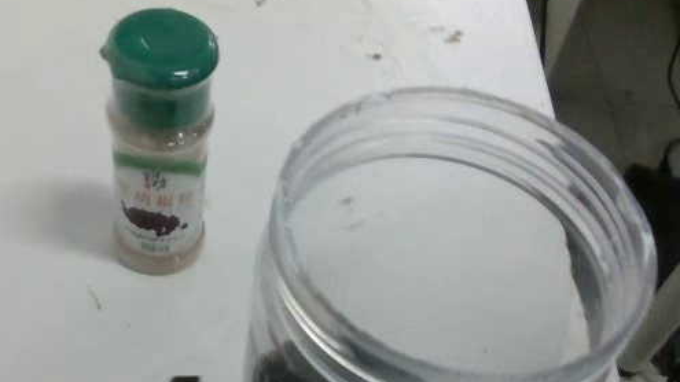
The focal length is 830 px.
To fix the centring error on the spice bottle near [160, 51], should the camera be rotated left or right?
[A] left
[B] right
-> A
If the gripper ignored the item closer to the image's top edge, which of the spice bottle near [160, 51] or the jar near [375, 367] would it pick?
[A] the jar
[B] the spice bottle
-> A
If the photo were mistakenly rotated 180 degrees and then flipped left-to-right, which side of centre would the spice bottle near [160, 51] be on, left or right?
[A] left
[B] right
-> A
